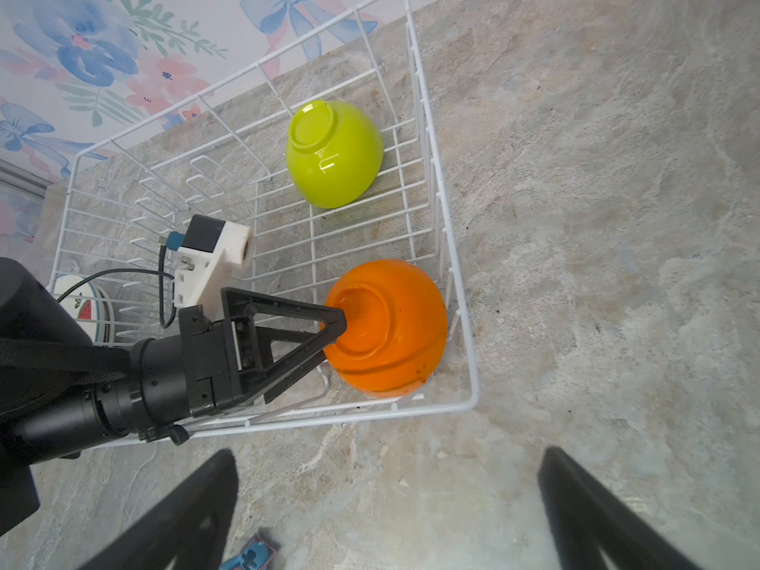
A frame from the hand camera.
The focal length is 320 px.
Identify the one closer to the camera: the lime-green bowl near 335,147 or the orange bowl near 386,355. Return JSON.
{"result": "orange bowl"}

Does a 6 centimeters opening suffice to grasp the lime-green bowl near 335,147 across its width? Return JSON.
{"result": false}

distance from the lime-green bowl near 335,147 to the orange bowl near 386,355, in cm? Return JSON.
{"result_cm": 20.0}

